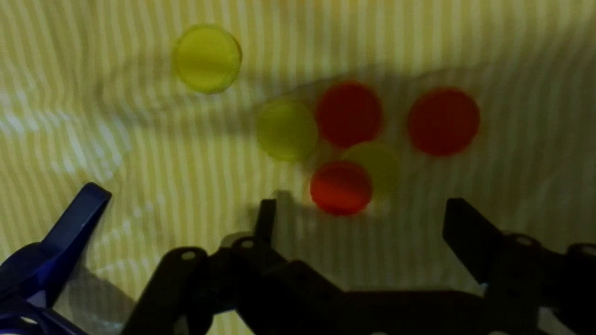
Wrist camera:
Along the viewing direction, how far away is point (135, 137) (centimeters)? 18.5 centimeters
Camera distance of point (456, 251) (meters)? 0.151 meters
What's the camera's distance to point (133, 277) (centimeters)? 20.7 centimeters
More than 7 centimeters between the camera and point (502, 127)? Yes
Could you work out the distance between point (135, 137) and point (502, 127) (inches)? 7.3 inches
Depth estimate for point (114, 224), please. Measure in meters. 0.202 meters
